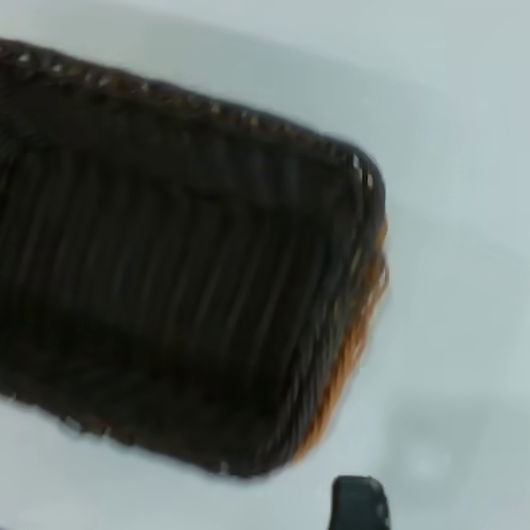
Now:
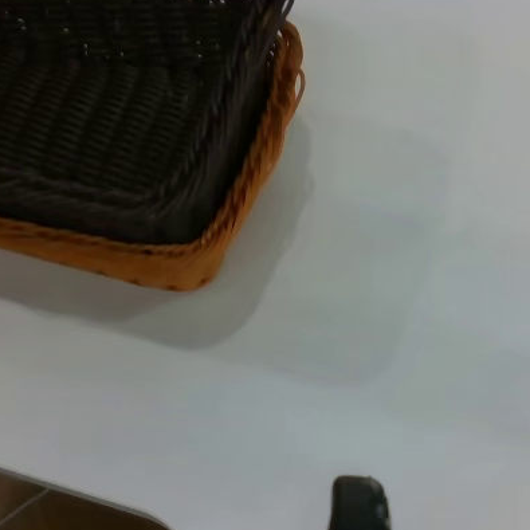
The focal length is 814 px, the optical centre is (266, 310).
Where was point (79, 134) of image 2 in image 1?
[158, 271]
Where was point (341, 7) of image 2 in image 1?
[420, 107]
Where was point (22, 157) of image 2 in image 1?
[106, 293]
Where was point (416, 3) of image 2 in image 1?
[502, 103]
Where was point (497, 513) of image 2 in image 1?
out of view
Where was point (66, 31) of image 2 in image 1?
[139, 162]
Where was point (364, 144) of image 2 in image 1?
[435, 281]
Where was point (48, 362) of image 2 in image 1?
[145, 499]
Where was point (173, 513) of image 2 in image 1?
out of view
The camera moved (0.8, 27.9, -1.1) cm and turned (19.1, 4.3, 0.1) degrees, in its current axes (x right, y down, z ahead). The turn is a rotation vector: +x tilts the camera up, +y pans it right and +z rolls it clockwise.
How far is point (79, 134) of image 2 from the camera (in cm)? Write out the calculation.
Same point in image 1: (158, 271)
Lens distortion: small
Without the rotation = (158, 271) rotated by (-19.1, -4.3, -0.1) degrees = (89, 551)
Disparity in y = 551 - 134 = 417 px
Pixels from centre = 551 - 310 = 241 px
Depth = (focal length * move down - pixels from centre * move ahead) / disparity = (814 * 27.9 - 241 * (-1.1)) / 417 = (22710.6 - (-265.1)) / 417 = 22975.7 / 417 = 55.1 cm
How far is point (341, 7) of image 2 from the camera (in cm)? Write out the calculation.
Same point in image 1: (420, 107)
Lens distortion: small
Without the rotation = (420, 107) rotated by (-19.1, -4.3, -0.1) degrees = (354, 383)
Disparity in y = 383 - 7 = 376 px
Pixels from centre = 383 - 310 = 73 px
Depth = (focal length * move down - pixels from centre * move ahead) / disparity = (814 * 27.9 - 73 * (-1.1)) / 376 = (22710.6 - (-80.3)) / 376 = 22790.9 / 376 = 60.6 cm
